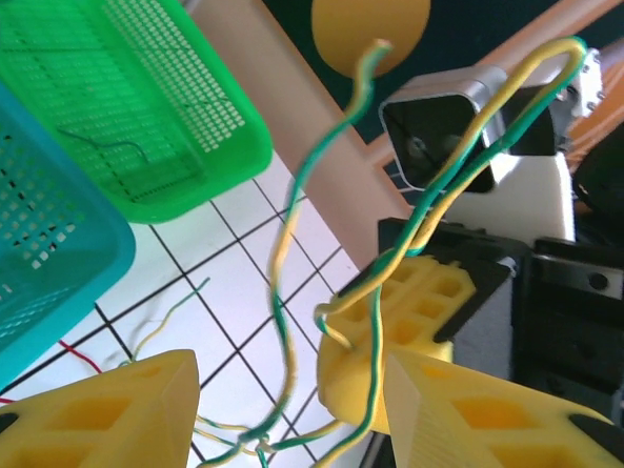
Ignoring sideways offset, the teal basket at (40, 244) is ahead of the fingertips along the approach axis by 210 mm.
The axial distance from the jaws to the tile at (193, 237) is 353 mm.
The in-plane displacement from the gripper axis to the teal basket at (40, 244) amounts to 194 mm left and 90 mm down.
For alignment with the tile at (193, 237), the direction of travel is left.
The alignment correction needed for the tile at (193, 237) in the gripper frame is 110 mm left and 162 mm down.
